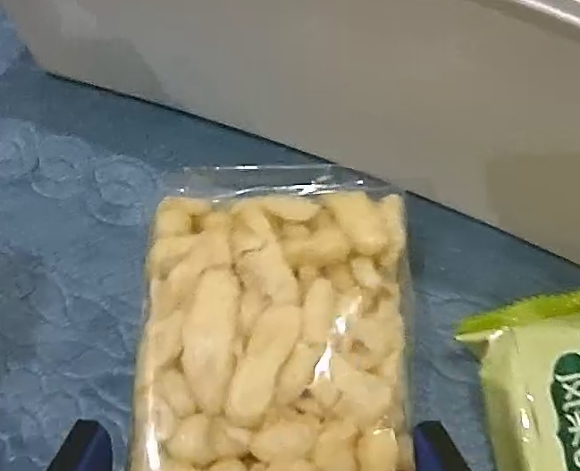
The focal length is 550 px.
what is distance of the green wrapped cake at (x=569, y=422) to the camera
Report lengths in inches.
about 4.4 inches
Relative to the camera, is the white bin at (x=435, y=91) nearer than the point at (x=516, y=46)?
nope
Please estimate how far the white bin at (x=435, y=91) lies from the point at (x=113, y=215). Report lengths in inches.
about 4.1 inches
